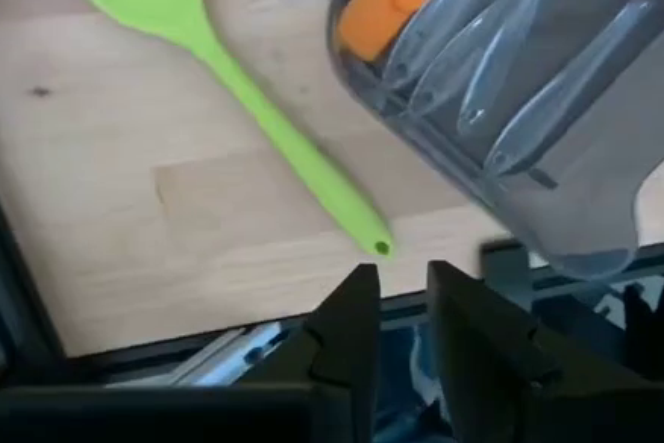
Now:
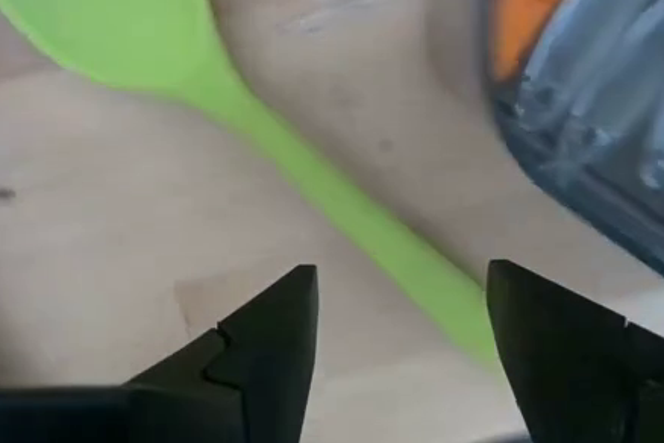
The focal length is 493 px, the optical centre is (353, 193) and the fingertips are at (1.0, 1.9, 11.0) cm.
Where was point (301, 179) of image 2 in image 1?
[247, 104]
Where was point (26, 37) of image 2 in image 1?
out of view
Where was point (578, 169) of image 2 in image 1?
[420, 118]
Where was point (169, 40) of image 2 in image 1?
[173, 4]
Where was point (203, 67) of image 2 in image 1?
[191, 23]
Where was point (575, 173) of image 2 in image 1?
[418, 121]
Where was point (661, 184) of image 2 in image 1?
[467, 134]
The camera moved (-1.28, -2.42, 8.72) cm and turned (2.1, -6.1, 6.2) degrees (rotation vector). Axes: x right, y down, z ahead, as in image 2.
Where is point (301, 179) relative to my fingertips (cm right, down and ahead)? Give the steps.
In image 1: (247, 104)
Lens distortion: small
Without the rotation = (247, 104) rotated by (-2.1, 6.1, -6.2) degrees = (293, 133)
Disparity in y = 133 - 179 = -46 px
Pixels from centre = 133 - 193 = -60 px
Depth = (focal length × move down - pixels from centre × move ahead) / disparity = (493 × (-2.42) - (-60) × 8.72) / (-46) = (-1193.06 - (-523.2)) / (-46) = -669.86 / (-46) = 14.6 cm
Right of the camera = (x - centre x) × depth / focal length = (301 - 353) × 14.6 / 493 = -1.5 cm
Down from the camera = (y - centre y) × depth / focal length = (179 - 193) × 14.6 / 493 = -0.4 cm
From the fingertips = (right, down, depth) - fingertips = (-1.5, -0.4, 14.6) - (1.0, 1.9, 11.0) = (-2.5, -2.3, 3.6) cm
Between the fingers? no
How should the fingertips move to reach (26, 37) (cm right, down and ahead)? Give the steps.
In image 1: out of view, so can't triangulate
Depth by eye ≈ 13.9 cm
Right of the camera = (x - centre x) × depth / focal length = (26 - 353) × 13.9 / 493 = -9.2 cm
Down from the camera = (y - centre y) × depth / focal length = (37 - 193) × 13.9 / 493 = -4.4 cm
From the fingertips = (right, down, depth) - fingertips = (-9.2, -4.4, 13.9) - (1.0, 1.9, 11.0) = (-10.2, -6.3, 2.9) cm
Between the fingers? no
